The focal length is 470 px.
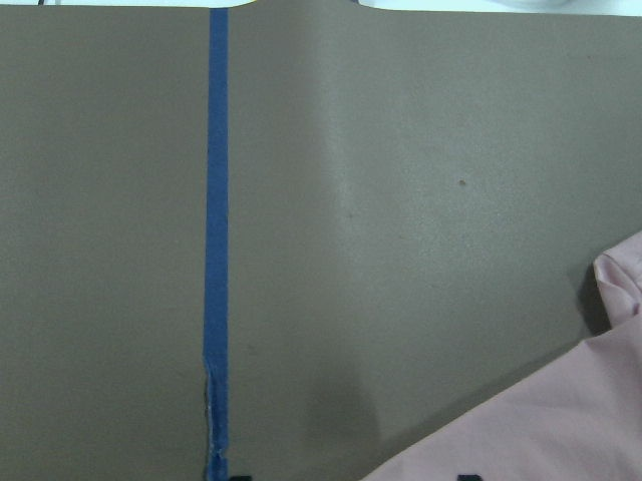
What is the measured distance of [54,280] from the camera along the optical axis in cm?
19.9

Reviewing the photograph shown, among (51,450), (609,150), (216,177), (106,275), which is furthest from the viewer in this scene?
(609,150)

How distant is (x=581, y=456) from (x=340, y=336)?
0.110 m

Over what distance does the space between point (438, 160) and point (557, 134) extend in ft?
0.231

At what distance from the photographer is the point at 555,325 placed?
0.211 m

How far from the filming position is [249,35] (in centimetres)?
25.8

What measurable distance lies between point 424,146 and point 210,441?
17.0 cm

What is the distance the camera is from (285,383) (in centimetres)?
19.2

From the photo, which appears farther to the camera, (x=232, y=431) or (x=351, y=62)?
(x=351, y=62)

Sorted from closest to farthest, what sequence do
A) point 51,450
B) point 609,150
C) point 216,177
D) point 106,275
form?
point 51,450 < point 106,275 < point 216,177 < point 609,150

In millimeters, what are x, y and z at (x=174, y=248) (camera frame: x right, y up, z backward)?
(-66, -2, -209)

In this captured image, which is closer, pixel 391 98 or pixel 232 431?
pixel 232 431

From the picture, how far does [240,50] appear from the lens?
10.00 inches

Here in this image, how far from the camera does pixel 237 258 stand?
21.0 centimetres

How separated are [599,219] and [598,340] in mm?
62

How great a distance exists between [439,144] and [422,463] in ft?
0.497

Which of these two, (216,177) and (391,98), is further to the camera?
(391,98)

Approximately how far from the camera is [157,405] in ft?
0.606

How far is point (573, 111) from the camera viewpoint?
10.16 inches

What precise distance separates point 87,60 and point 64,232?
0.322 feet

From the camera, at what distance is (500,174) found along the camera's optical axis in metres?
0.239

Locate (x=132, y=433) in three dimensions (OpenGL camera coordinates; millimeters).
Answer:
(-73, -74, -180)

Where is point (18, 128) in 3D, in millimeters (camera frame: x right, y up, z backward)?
(-147, 56, -225)
